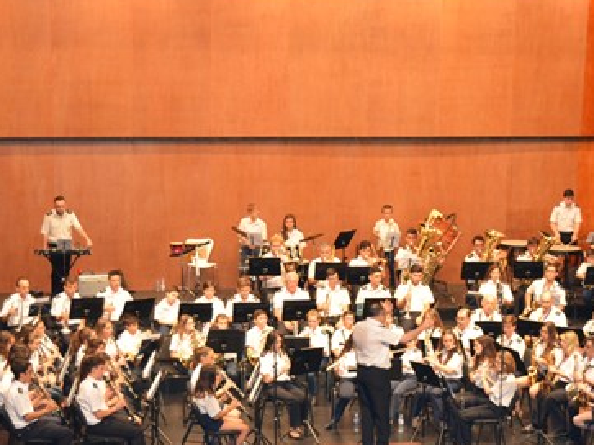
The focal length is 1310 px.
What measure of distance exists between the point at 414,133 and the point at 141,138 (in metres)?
4.08

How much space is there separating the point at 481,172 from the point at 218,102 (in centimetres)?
418

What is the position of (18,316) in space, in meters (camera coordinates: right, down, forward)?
(-3.25, 1.10, 15.56)

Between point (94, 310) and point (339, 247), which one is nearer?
point (94, 310)

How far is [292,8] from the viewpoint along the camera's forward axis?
1920cm

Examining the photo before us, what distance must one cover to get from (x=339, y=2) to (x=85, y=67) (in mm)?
3813

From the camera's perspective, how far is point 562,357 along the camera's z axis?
13.7 metres

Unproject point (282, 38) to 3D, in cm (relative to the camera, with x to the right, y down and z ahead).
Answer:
(-22, -271, 1921)

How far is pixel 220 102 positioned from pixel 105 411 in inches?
303

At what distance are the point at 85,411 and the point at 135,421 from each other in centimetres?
50

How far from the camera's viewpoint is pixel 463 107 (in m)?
19.7

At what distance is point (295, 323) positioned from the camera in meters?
16.2

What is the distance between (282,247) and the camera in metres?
17.7

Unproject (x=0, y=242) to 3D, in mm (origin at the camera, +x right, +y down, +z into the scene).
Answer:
(-4228, 290, 19007)

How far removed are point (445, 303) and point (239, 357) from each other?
4663 millimetres

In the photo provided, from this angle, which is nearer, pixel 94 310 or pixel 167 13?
pixel 94 310

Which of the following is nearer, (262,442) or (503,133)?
(262,442)

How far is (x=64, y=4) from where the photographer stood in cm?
1875

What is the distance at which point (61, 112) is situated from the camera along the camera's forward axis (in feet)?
61.9

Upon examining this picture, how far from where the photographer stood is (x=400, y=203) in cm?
1989

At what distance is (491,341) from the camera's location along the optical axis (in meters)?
13.2
